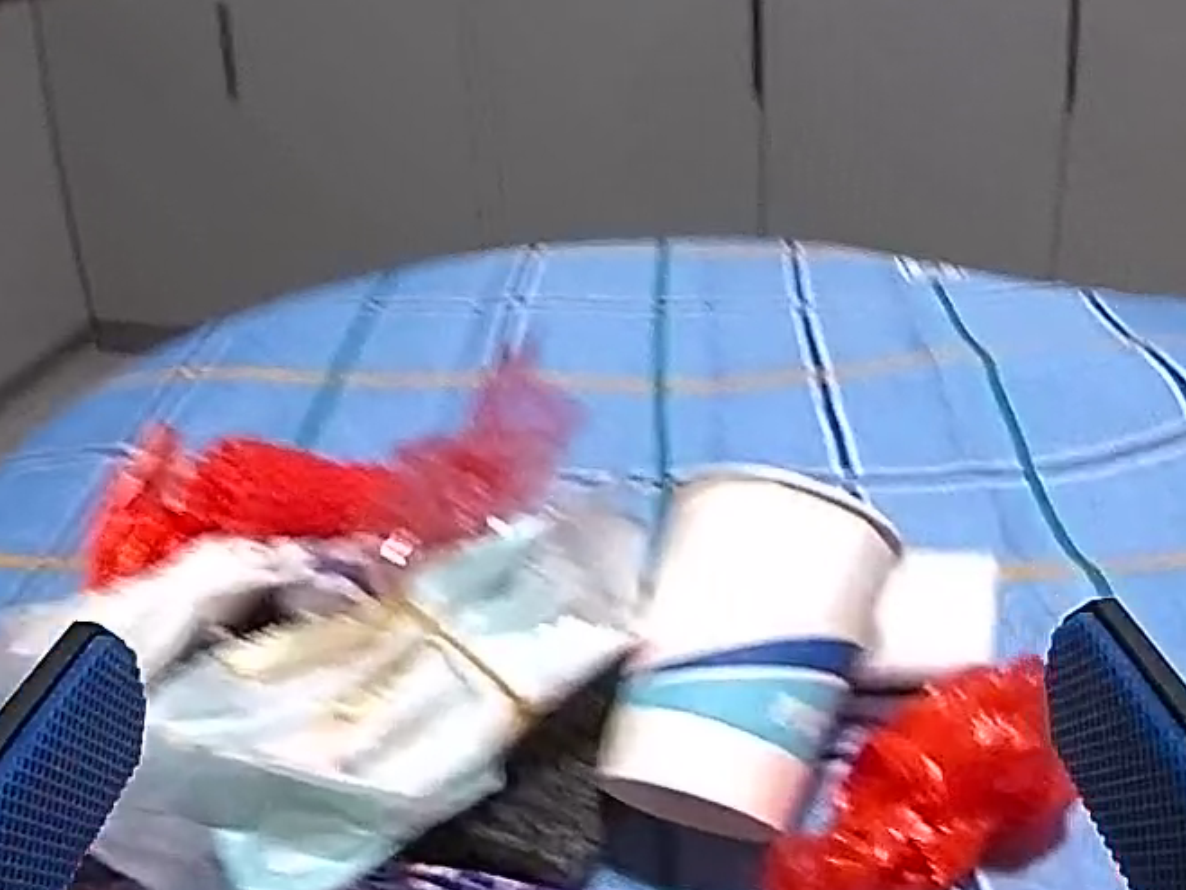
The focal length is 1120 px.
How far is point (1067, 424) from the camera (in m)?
0.450
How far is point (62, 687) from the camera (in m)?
0.092
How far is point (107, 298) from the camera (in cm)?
196.1
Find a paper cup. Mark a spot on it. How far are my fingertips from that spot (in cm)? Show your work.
Where the fingertips would meet: pixel (589, 615), depth ≈ 12.9 cm
Paper cup: pixel (772, 570), depth ≈ 27.7 cm
Ahead = object depth − fingertip depth = 27.7 − 12.9 = 14.8 cm
Right of the fingertips ≈ 4.8 cm
Down from the fingertips ≈ 3.1 cm
Total distance = √(ahead² + right² + down²) = √(14.8² + 4.8² + 3.1²) = 15.9 cm
